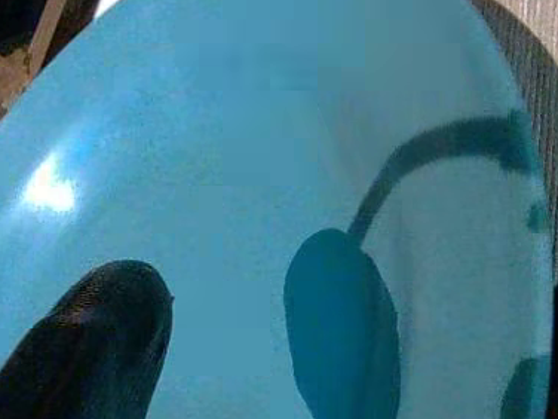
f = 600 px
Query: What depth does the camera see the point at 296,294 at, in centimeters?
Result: About 12.8 cm.
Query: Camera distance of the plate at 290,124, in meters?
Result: The plate at 290,124 sits about 0.149 m away.
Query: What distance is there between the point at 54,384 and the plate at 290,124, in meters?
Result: Approximately 0.094 m.
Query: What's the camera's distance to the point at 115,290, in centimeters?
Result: It's roughly 9.0 cm from the lens.
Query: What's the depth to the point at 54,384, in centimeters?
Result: About 6.8 cm.
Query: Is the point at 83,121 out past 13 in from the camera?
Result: no
